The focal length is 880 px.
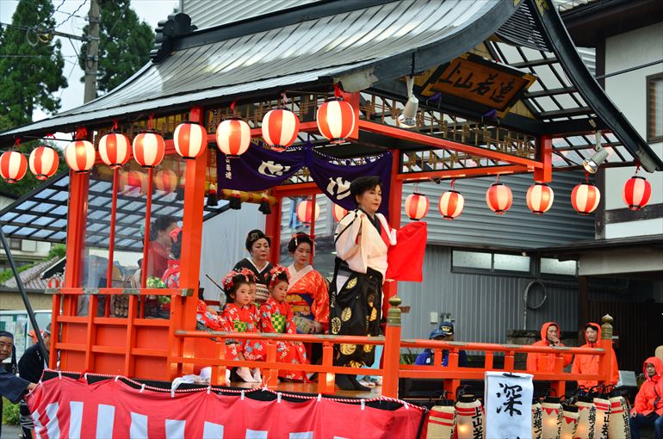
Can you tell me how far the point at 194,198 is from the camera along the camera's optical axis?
9695 millimetres

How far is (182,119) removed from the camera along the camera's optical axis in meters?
10.6

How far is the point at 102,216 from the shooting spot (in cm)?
1108

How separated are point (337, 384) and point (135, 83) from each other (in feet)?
19.9

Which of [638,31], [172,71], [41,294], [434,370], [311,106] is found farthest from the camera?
[41,294]

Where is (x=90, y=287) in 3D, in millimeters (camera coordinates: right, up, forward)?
(-2941, -837, 10742)

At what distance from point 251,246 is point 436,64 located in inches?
144

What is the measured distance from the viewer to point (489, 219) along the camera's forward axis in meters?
21.2

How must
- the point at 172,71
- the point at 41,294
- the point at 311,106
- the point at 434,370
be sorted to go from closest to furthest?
the point at 434,370
the point at 311,106
the point at 172,71
the point at 41,294

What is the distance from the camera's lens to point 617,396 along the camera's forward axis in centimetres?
940

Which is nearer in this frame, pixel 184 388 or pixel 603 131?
pixel 184 388

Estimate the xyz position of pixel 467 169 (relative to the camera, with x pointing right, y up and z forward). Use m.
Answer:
(1.80, 0.67, 11.69)

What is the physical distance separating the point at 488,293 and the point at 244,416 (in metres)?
13.3

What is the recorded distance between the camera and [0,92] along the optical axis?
111 ft

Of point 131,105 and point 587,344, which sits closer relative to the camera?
point 131,105

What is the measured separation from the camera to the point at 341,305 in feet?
29.6

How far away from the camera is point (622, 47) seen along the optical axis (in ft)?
60.4

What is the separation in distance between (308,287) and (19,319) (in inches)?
438

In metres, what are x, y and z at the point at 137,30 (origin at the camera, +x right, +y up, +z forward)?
(-8.37, 8.14, 37.88)

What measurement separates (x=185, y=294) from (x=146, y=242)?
3.52 ft

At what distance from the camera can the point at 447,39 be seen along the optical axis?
8805mm

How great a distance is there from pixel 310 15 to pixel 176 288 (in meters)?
4.13

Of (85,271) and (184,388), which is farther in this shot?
(85,271)
